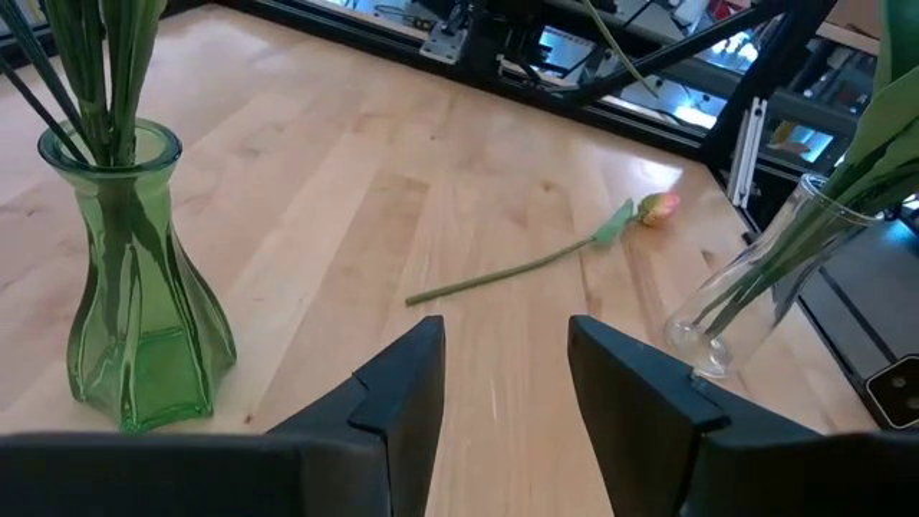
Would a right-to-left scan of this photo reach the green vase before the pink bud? no
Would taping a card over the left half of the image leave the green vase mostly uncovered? no
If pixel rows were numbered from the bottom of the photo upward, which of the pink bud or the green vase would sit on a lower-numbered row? the green vase
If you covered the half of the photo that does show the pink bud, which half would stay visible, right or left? left
